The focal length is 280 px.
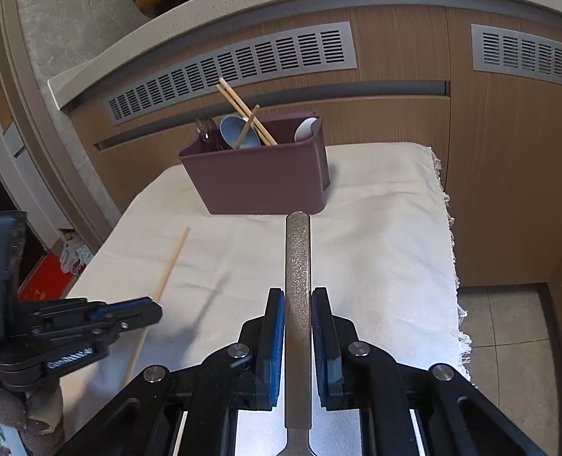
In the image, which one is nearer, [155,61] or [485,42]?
[485,42]

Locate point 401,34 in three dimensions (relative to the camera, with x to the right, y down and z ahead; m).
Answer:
(0.173, -0.288, 0.307)

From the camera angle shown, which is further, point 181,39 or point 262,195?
point 181,39

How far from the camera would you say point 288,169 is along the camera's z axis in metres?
0.31

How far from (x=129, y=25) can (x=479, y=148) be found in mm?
1160

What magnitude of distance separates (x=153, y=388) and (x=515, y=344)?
0.89 m

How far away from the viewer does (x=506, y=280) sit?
1.845 ft

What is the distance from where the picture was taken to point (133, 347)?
0.26 meters

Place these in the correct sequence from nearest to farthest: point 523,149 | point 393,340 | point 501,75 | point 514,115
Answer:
1. point 393,340
2. point 501,75
3. point 514,115
4. point 523,149

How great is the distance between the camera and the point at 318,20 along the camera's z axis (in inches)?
13.04

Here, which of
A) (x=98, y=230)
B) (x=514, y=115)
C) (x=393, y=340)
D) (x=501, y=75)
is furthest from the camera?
(x=98, y=230)

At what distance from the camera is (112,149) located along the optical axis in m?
0.64

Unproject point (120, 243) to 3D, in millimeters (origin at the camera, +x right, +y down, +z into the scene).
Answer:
(-276, 27, 419)

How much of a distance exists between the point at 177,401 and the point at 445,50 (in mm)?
480

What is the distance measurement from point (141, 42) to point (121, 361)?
0.53m

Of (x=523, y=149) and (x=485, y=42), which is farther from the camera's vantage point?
(x=523, y=149)

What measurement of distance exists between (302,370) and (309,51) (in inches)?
16.97

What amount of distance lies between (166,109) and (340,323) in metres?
0.57

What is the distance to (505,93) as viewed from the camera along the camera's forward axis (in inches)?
11.68

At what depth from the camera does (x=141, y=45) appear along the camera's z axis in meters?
0.40

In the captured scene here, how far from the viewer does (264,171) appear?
1.044 ft

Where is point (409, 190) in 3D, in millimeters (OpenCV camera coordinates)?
(160, -47, 317)

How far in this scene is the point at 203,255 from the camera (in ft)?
1.12
